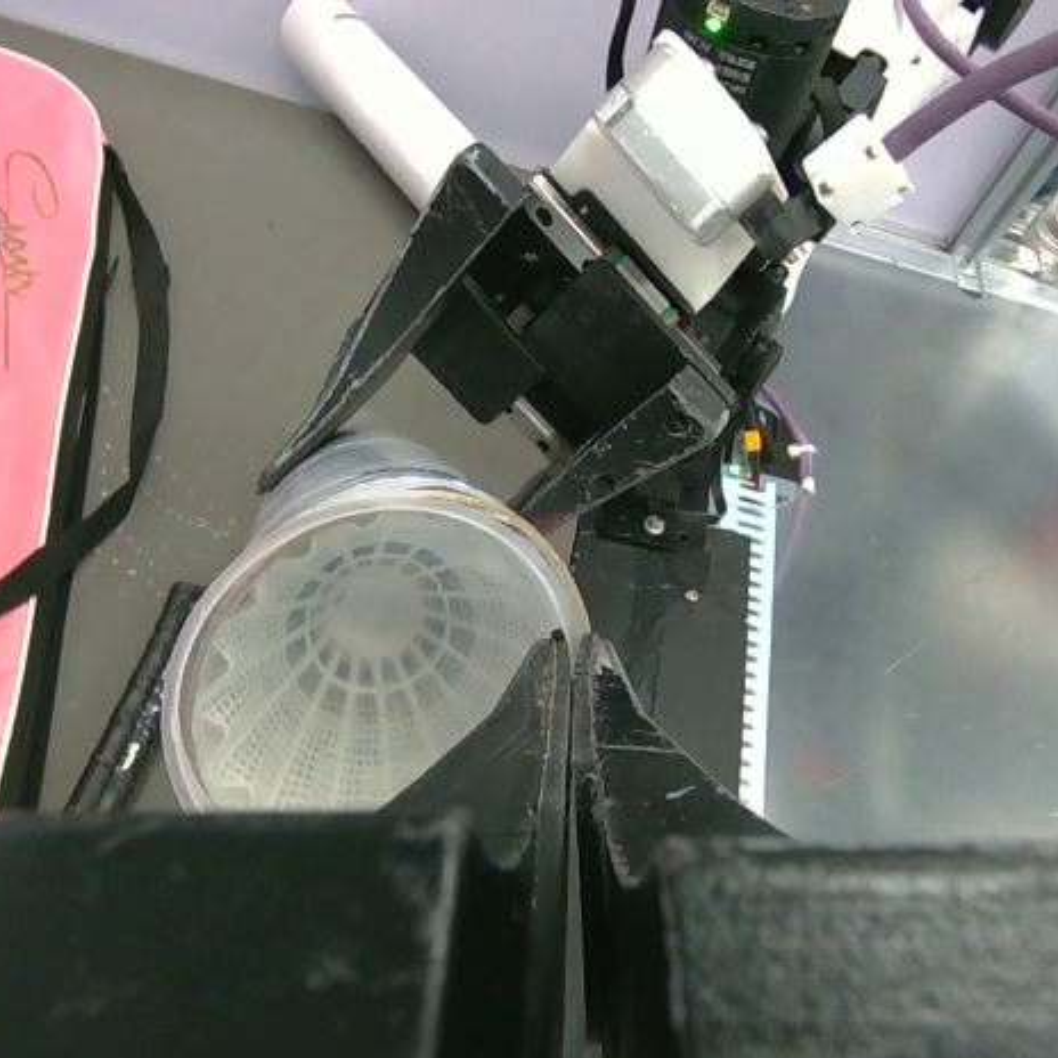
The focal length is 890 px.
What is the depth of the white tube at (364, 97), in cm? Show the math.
True size ≈ 6.4 cm
Edges: (340, 120), (402, 63)
Size in the image = √((402 - 340)² + (120 - 63)²) = 84 px
Depth = focal length · true size / size in the image = 890 · 6.4 / 84 = 67.8 cm
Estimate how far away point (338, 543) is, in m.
0.151
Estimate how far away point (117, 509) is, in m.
0.490
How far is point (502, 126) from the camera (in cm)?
77.6
